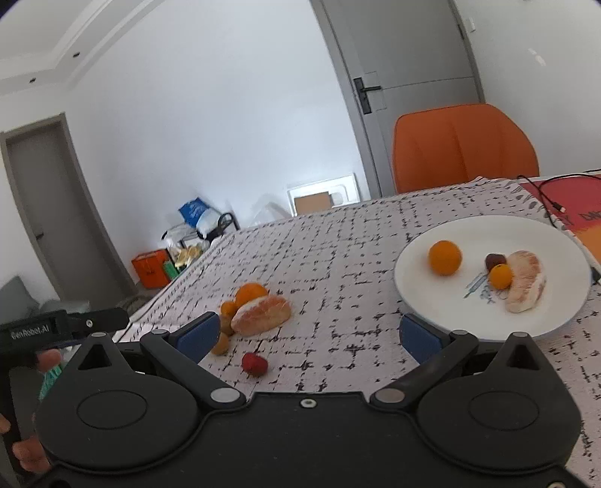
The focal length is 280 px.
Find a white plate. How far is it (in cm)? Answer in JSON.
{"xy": [437, 298], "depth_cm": 25.2}
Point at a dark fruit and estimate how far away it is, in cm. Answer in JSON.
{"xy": [493, 259], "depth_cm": 24.4}
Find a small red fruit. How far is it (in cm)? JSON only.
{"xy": [255, 365], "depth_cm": 23.7}
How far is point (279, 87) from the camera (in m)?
1.56
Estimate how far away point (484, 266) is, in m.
0.27
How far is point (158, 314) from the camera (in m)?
0.40
